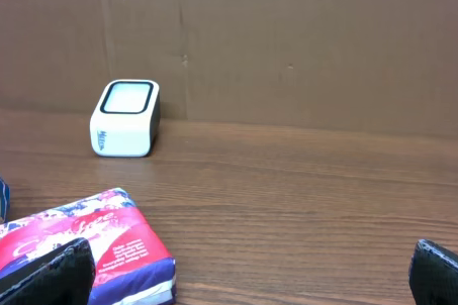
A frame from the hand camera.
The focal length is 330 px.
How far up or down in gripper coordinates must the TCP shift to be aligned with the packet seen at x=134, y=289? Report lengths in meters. down by 0.137
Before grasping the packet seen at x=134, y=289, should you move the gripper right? no
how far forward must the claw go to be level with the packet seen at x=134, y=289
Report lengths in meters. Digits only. 0.104
